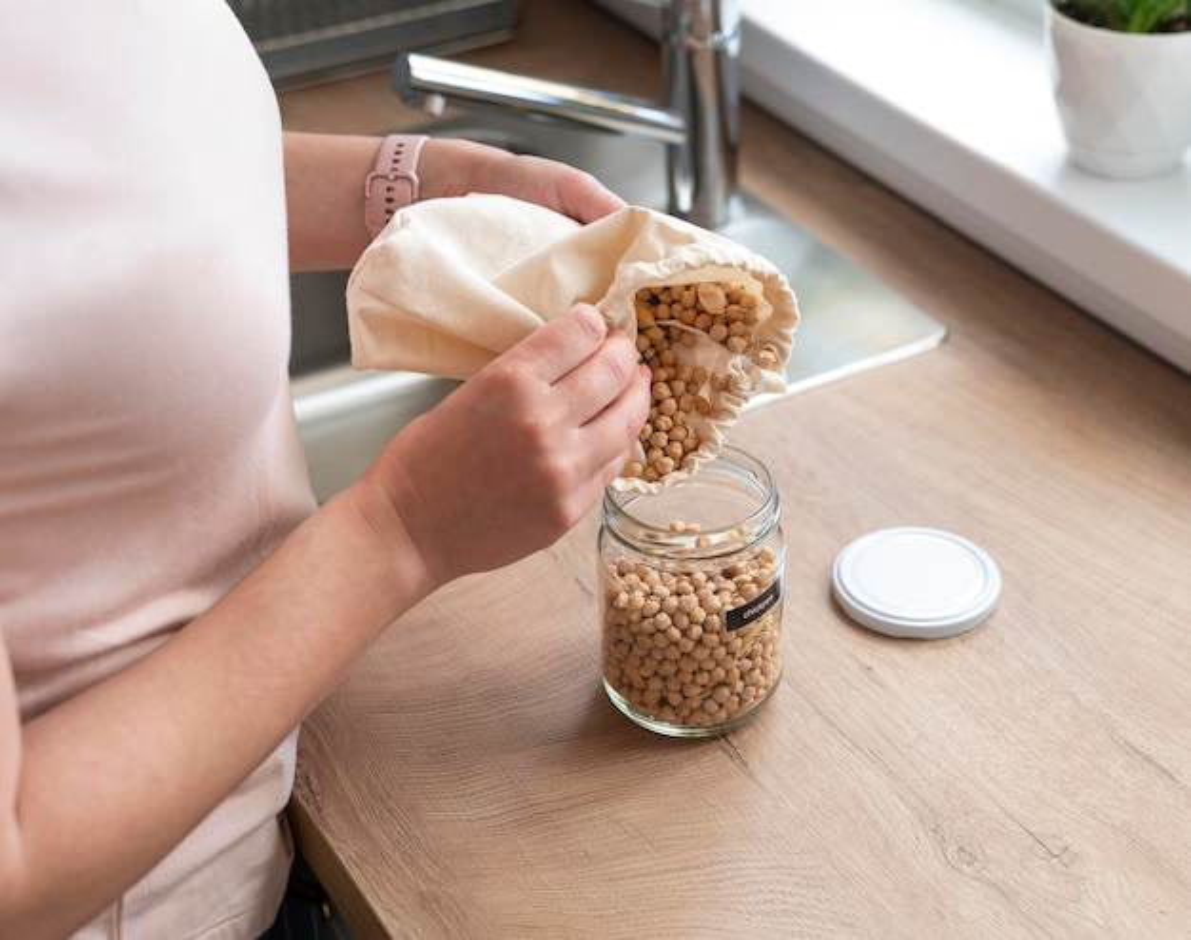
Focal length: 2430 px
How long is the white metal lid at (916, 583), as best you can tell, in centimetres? 8.6
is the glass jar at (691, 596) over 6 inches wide No.
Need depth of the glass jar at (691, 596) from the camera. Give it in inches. 45.3
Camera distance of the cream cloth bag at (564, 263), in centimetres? 110.4
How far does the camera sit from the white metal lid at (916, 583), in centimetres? 124.2
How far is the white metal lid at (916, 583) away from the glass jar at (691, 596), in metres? 0.149
